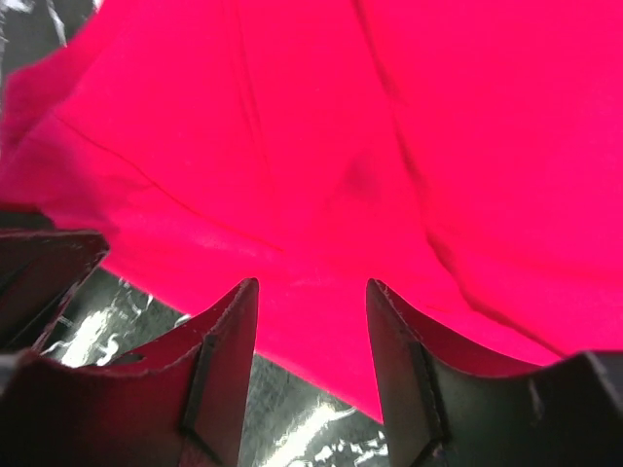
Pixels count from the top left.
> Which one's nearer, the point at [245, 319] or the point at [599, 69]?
point at [245, 319]
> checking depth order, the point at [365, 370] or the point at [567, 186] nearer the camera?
point at [567, 186]
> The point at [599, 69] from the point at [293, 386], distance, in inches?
8.9
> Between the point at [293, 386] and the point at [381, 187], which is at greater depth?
point at [293, 386]
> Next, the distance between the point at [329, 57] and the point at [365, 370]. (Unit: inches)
6.6
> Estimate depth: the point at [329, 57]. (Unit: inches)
6.4
